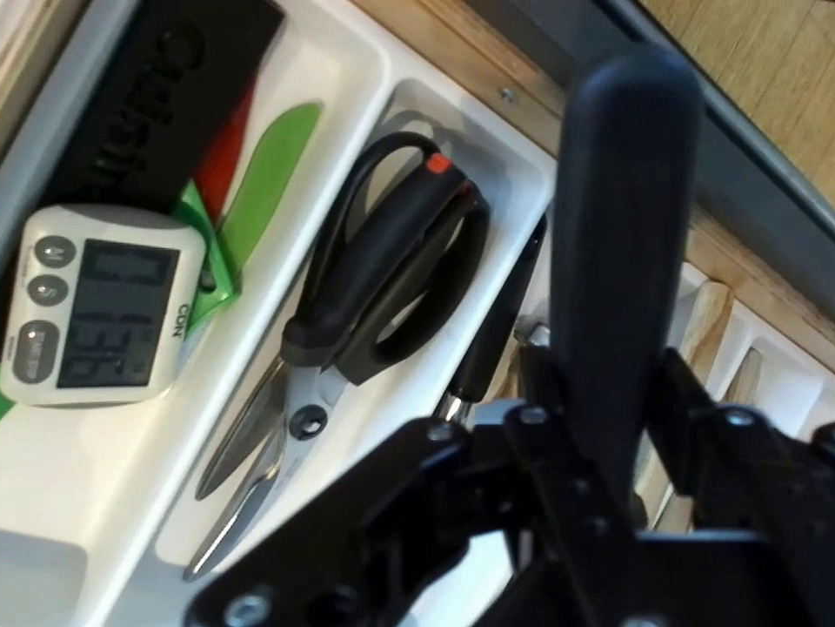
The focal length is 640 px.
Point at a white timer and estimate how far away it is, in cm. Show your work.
Pixel: (110, 258)
Opposite edges: (86, 405), (119, 206)
Size in the image = sqrt((119 - 86)^2 + (405 - 206)^2) = 202 px
Physical size ≈ 8.3 cm
Distance = focal length * physical size / size in the image = 640 * 8.3 / 202 = 26.3 cm
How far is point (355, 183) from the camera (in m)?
0.267
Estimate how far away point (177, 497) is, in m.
0.305
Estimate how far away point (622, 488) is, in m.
0.171
